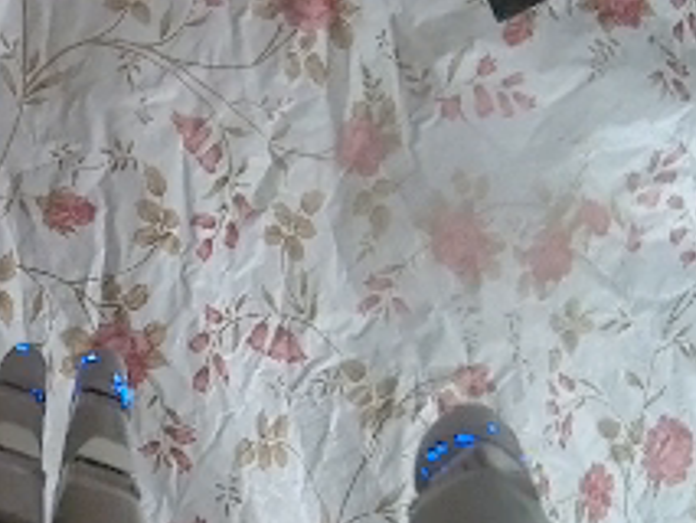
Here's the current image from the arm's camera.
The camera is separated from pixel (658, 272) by 0.87 m.
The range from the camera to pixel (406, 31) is 0.73 m.
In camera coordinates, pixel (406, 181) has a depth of 0.71 m.
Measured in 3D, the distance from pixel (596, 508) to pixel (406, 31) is 0.45 m.
